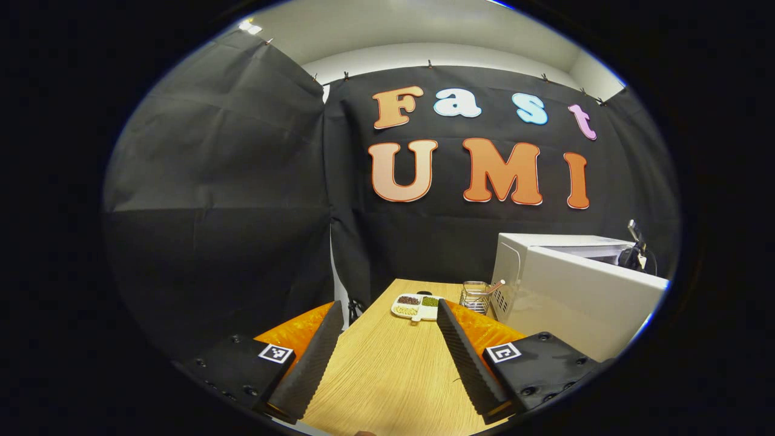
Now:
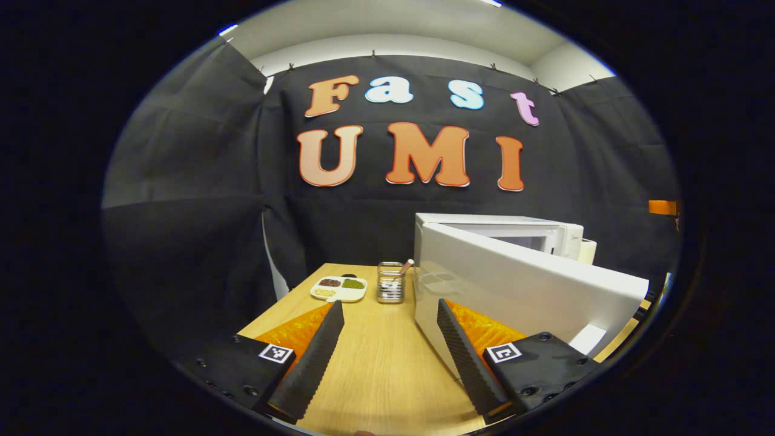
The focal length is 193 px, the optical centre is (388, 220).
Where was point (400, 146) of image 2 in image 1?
[476, 163]
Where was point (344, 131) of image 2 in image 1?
[418, 145]
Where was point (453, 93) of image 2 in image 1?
[518, 107]
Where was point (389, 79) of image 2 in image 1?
[453, 91]
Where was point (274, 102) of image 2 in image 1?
[336, 111]
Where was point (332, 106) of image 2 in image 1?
[402, 119]
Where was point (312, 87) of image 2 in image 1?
[376, 97]
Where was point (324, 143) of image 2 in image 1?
[398, 157]
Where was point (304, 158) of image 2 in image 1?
[376, 172]
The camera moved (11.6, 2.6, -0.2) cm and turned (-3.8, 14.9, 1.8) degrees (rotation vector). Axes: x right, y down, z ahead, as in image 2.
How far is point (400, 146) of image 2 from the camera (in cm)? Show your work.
Match in image 1: (476, 163)
Lens distortion: too large to triangulate
Estimated depth ≈ 76.8 cm
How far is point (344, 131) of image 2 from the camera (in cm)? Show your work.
Match in image 1: (418, 145)
Lens distortion: too large to triangulate
Estimated depth ≈ 78.3 cm
